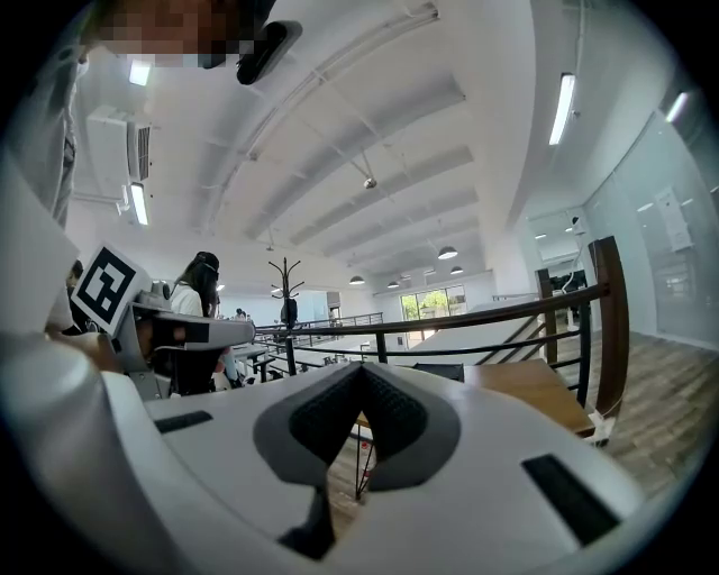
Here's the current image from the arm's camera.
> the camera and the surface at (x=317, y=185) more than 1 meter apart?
yes
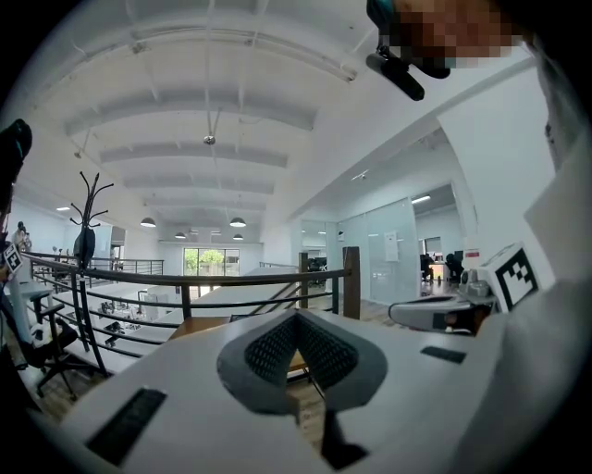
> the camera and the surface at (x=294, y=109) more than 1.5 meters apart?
yes
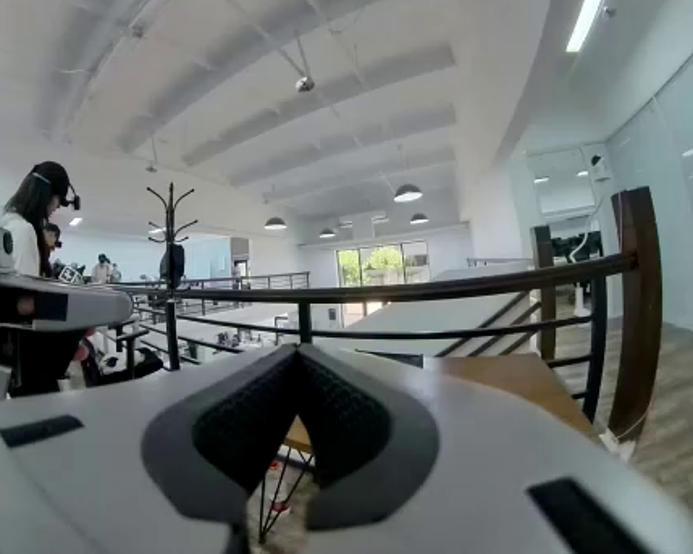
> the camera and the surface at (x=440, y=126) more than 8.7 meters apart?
no
